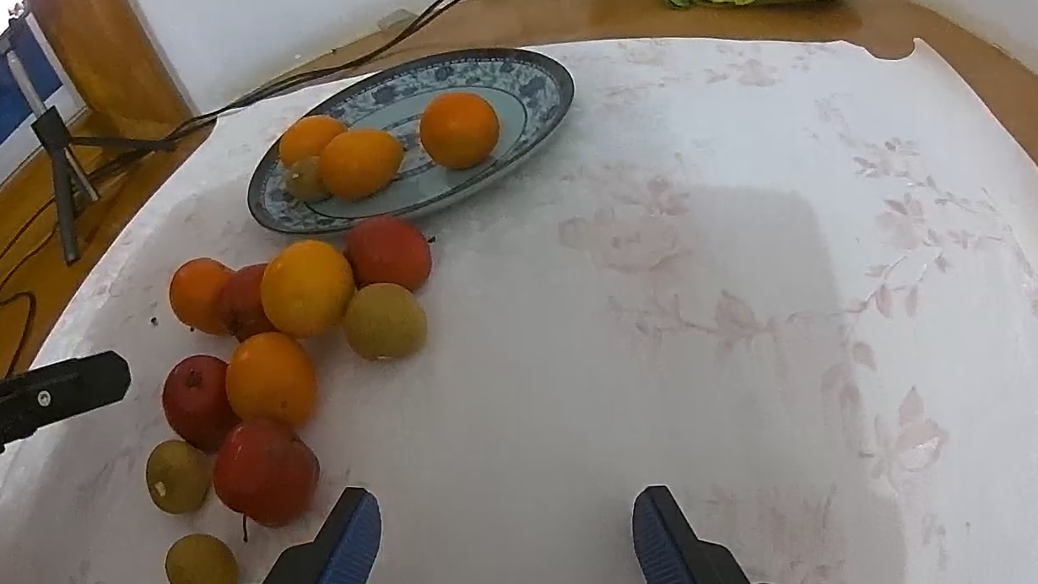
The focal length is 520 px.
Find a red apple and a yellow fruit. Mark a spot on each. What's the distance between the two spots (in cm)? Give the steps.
Red apple: pixel (196, 402), depth ≈ 14.9 cm
Yellow fruit: pixel (383, 323), depth ≈ 15.5 cm
Gap across the image ≈ 7.1 cm
Depth gap = 15.5 - 14.9 = 0.6 cm
Distance = √(gap across the image² + depth gap²) = √(7.1² + 0.6²) = 7.1 cm
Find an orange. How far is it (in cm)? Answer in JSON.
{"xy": [271, 372], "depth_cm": 14.7}
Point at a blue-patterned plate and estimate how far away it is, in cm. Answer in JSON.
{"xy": [529, 87], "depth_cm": 25.2}
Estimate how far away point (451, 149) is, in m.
0.20
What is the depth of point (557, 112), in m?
0.21
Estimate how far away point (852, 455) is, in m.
0.12
